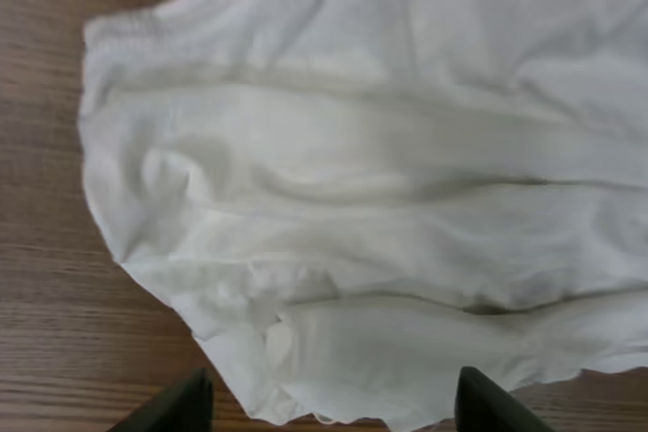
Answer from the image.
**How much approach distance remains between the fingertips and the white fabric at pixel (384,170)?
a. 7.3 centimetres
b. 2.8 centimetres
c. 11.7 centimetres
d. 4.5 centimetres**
c

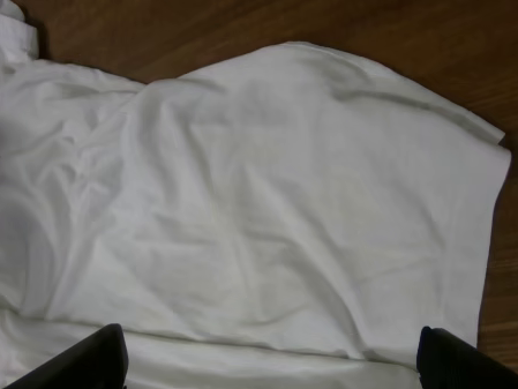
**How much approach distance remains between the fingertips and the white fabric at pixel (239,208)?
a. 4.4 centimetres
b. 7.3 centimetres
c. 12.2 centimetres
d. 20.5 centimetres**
d

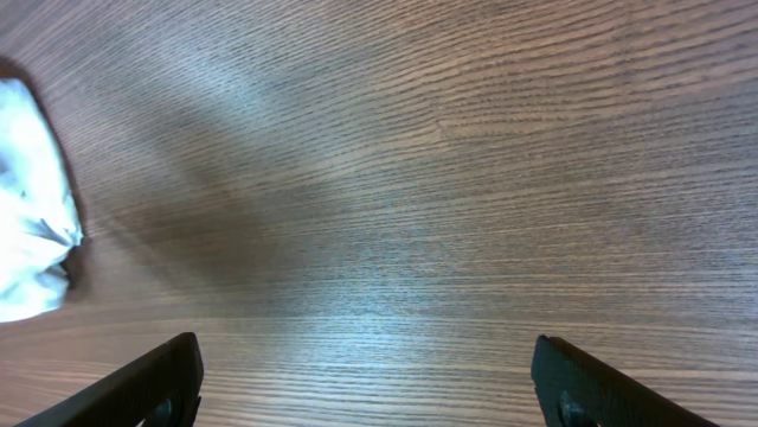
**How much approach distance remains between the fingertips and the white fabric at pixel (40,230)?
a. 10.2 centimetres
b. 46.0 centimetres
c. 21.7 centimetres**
c

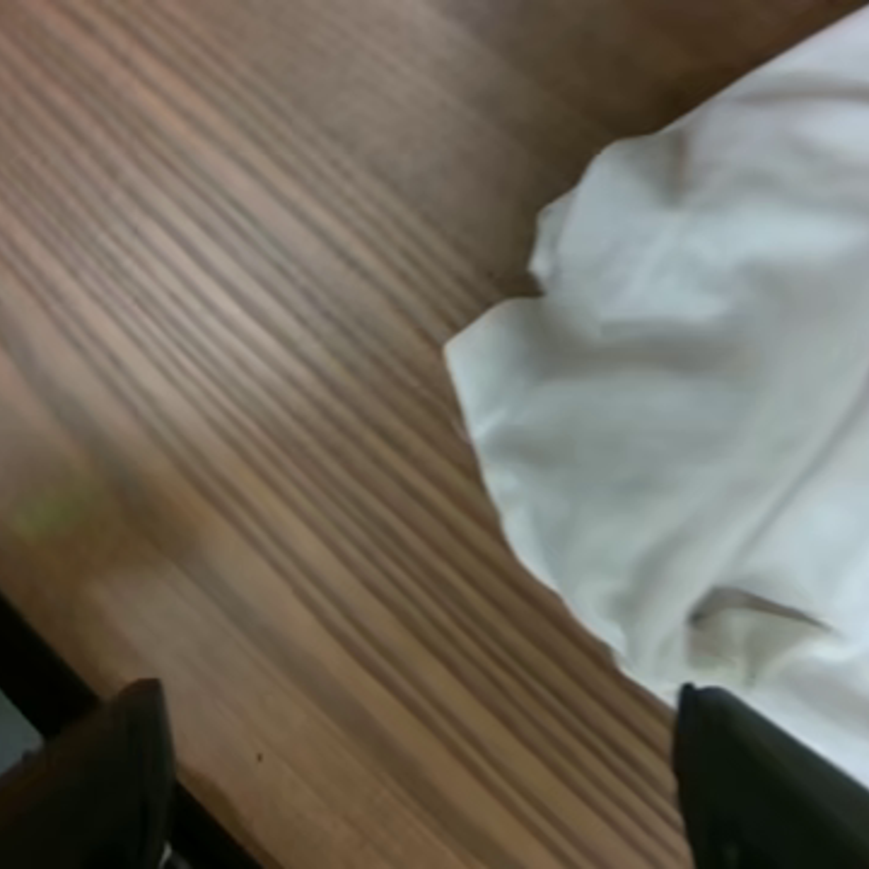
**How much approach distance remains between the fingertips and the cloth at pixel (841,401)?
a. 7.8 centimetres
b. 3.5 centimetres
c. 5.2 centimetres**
c

